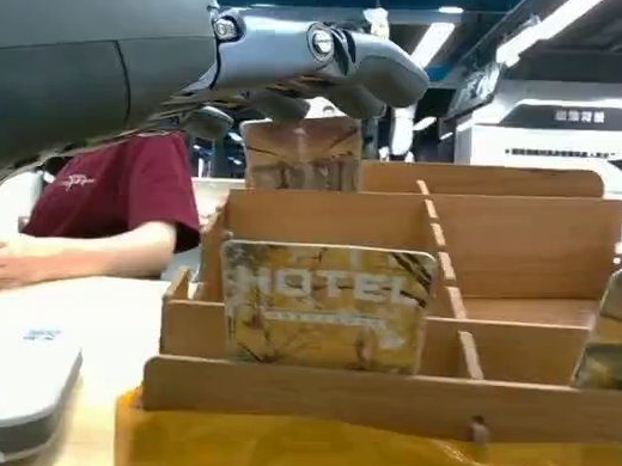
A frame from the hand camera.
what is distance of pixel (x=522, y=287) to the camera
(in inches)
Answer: 10.3 in
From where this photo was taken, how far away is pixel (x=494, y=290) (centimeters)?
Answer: 26.3 cm
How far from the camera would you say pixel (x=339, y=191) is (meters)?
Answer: 0.249 m
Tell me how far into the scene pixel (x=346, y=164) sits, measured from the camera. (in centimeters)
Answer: 24.6 cm
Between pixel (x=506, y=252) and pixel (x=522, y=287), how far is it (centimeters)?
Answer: 2.1 cm
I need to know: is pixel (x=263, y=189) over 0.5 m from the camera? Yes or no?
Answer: no
